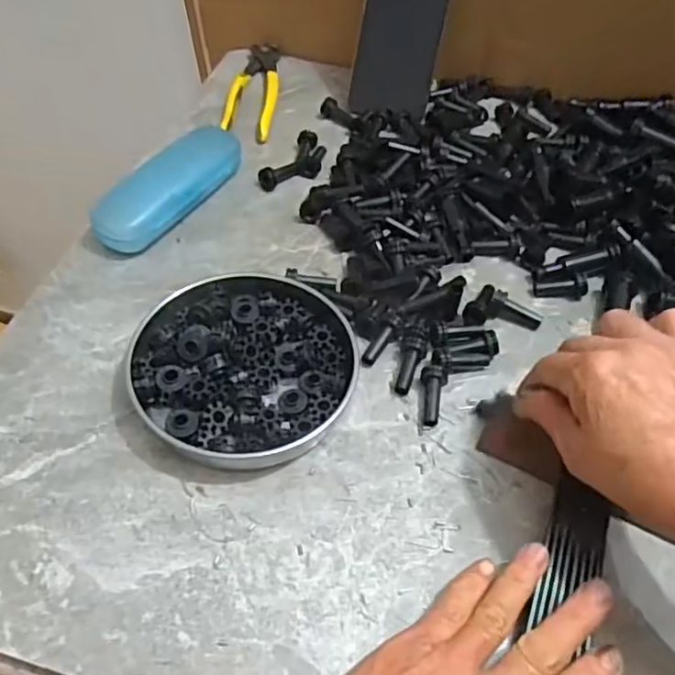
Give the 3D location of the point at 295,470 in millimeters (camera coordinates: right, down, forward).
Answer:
(-25, 79, 377)

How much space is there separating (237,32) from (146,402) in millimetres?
508

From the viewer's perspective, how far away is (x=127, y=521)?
1.157 ft

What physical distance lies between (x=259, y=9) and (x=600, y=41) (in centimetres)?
36.3

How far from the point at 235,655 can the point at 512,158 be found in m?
0.458

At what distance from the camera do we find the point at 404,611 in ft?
1.082

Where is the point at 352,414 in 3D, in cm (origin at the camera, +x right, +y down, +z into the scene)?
(1.0, 4.9, 40.4)

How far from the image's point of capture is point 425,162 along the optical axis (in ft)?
1.837

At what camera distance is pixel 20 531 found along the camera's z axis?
0.346 m

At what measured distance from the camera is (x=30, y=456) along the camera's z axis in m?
0.376

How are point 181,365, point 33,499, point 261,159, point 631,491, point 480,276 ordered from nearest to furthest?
point 631,491
point 33,499
point 181,365
point 480,276
point 261,159

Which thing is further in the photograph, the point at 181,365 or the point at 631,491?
the point at 181,365

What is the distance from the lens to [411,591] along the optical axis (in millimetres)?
336

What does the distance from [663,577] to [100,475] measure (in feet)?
1.051

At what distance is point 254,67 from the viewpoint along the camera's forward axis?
679 mm

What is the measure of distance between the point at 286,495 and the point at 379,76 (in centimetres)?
42.9

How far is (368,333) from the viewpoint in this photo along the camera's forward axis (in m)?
0.443

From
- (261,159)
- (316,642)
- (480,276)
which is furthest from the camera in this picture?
(261,159)

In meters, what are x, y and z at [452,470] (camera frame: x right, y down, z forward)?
(0.069, 0.080, 0.381)

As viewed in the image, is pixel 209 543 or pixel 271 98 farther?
pixel 271 98

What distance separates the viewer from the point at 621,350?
30.4 cm

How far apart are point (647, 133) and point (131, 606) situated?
553mm
